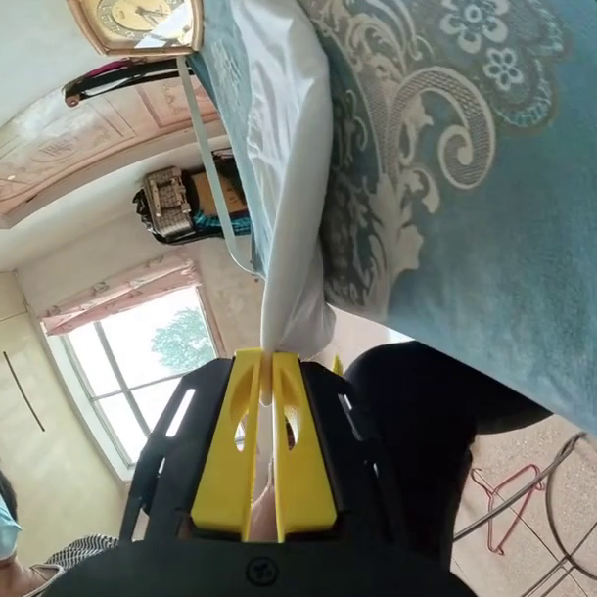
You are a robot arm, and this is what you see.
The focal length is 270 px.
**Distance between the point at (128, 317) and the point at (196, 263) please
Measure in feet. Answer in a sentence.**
The distance of the point at (128, 317) from the point at (196, 263) is about 4.9 feet.

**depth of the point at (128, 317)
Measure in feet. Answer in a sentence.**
The point at (128, 317) is at a depth of 12.8 feet.

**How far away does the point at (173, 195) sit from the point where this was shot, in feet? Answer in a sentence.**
The range from the camera to the point at (173, 195) is 8.7 feet.

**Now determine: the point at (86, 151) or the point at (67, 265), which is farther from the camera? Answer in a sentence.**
Seen from the camera, of the point at (86, 151) and the point at (67, 265) the further one is the point at (67, 265).

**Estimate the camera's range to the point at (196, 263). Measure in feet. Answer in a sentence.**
The estimated depth of the point at (196, 263) from the camera is 12.2 feet.

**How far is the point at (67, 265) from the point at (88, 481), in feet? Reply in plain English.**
Straight-line distance, the point at (67, 265) to the point at (88, 481): 11.9 feet.

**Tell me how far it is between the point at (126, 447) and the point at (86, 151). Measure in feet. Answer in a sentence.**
A string stretched from the point at (126, 447) to the point at (86, 151) would measure 17.0 feet.

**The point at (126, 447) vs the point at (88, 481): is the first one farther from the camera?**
yes

